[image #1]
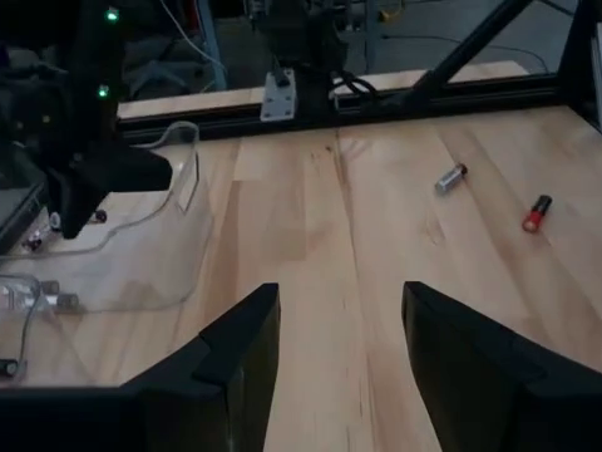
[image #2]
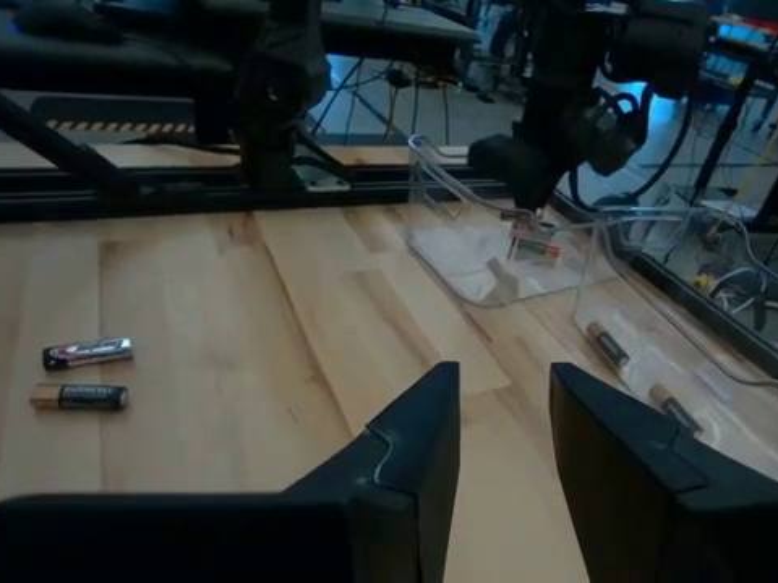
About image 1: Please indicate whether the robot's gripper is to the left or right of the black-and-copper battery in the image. left
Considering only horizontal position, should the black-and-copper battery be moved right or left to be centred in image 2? right
